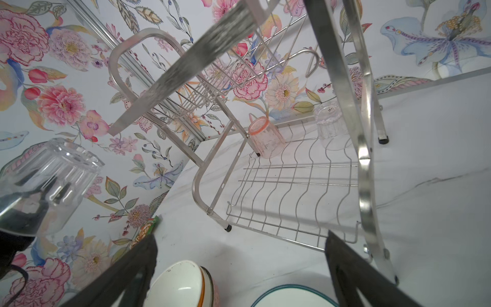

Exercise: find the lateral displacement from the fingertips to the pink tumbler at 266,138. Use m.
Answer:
right: 0.069
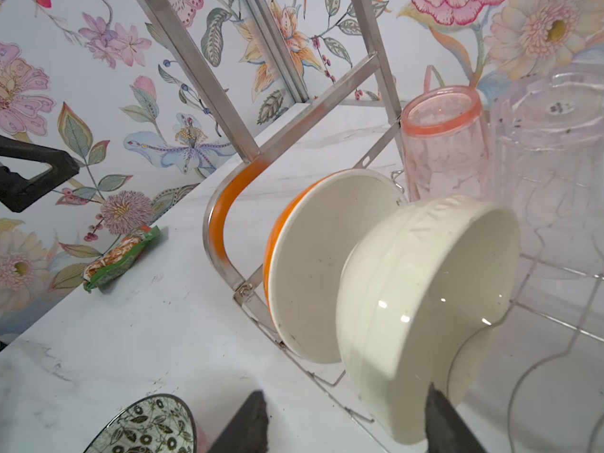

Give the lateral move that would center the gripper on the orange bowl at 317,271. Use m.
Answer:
left: 0.012
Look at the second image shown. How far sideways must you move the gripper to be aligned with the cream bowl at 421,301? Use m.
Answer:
right: 0.030
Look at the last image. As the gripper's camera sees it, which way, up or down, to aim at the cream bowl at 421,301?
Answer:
up
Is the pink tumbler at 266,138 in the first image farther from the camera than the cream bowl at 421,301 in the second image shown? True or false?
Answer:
True.
